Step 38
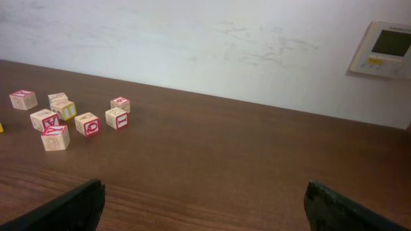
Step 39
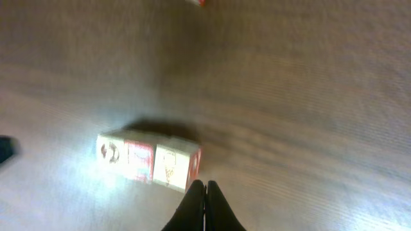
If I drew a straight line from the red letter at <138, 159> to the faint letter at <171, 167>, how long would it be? 32 millimeters
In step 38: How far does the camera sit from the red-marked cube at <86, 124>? 374 millimeters
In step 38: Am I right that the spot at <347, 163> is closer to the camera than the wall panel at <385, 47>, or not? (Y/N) Y
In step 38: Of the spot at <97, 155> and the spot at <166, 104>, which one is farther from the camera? the spot at <166, 104>
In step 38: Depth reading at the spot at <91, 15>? 567 millimeters
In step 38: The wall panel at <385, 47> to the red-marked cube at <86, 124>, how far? 706 millimeters
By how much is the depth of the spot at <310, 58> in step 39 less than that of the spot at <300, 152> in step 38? 286 millimeters
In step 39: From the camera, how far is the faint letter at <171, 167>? 168 millimeters
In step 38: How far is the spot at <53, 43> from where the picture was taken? 618 millimeters
